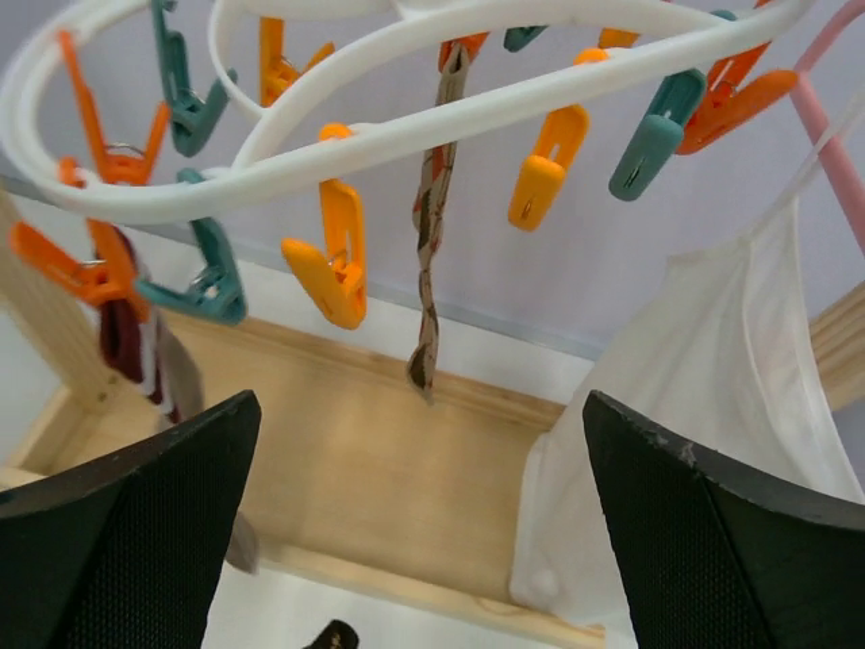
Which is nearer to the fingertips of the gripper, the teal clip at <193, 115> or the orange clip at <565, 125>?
the orange clip
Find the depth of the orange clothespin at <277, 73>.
226 millimetres
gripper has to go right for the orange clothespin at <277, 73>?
no
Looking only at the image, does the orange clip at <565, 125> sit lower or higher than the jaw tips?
higher
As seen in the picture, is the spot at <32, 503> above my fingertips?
no
